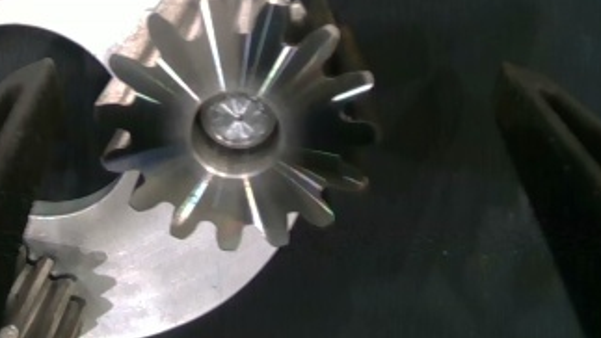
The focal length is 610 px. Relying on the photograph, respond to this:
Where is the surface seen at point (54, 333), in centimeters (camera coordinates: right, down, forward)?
(-6.2, 4.1, 14.8)

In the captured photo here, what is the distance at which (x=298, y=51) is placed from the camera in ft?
0.313

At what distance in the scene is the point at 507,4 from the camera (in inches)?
5.29

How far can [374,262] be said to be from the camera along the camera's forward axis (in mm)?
166

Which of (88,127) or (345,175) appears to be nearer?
(345,175)

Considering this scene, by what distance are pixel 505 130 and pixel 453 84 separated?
1.6cm

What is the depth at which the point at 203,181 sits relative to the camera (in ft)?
0.343

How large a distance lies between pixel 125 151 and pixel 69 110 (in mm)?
47

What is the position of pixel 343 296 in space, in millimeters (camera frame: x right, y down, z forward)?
(11, 34, 172)

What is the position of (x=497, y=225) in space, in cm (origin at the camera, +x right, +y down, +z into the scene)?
(4.9, 1.4, 16.2)

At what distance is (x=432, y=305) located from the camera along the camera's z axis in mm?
174

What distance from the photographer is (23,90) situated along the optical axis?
0.360 ft

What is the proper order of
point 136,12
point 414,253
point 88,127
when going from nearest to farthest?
point 136,12 → point 88,127 → point 414,253

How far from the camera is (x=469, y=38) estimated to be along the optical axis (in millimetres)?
138

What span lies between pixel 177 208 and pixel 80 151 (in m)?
0.052

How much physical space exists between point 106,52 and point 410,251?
93 mm

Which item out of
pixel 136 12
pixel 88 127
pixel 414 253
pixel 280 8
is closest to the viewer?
pixel 280 8

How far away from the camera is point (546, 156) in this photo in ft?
0.372

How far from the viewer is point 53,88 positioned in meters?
0.118

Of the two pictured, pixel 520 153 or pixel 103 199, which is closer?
pixel 520 153

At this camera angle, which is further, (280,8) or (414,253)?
(414,253)

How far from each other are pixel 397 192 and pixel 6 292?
0.311ft
